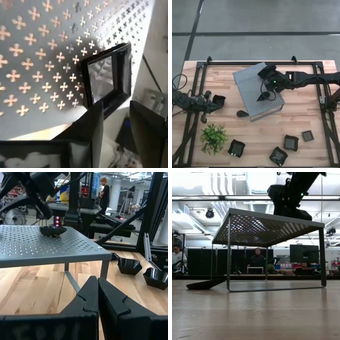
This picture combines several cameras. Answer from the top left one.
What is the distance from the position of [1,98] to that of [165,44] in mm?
3236

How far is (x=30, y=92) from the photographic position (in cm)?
11.2

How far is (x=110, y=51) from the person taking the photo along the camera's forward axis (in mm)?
158

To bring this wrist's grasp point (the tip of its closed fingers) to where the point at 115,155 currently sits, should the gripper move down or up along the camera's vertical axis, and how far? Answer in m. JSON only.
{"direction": "down", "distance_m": 1.103}

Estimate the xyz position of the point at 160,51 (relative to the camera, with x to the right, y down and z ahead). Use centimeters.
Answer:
(142.6, -61.0, 266.2)

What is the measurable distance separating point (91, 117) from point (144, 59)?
2460 mm

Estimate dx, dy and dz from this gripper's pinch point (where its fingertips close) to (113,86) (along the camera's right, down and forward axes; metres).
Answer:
(0.012, -0.015, 0.084)

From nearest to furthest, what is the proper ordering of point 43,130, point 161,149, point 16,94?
point 161,149 → point 16,94 → point 43,130

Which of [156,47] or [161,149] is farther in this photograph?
[156,47]

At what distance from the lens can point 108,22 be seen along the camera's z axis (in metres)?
0.150

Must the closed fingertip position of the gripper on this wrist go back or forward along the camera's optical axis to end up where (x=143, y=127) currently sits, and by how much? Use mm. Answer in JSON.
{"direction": "back", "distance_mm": 31}

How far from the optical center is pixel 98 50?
151 millimetres

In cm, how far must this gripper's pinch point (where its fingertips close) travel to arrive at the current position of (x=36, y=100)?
6.1

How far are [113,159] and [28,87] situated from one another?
2554 mm

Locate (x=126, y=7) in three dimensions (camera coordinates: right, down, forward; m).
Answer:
(0.047, -0.085, 0.164)

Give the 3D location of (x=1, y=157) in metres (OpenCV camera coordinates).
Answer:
(-0.018, 0.016, 0.036)

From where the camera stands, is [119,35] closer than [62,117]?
No

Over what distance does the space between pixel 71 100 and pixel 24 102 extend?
4.2 cm

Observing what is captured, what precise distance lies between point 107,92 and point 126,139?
2359mm

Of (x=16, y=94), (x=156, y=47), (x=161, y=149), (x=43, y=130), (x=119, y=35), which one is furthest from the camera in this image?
(x=156, y=47)

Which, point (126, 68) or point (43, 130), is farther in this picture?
point (126, 68)

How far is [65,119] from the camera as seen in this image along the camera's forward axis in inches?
5.58

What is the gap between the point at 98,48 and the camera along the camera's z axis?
0.150 meters

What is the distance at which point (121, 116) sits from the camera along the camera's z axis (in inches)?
87.62

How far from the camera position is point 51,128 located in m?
0.134

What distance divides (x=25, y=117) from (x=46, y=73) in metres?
0.035

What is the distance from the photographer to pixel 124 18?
0.544ft
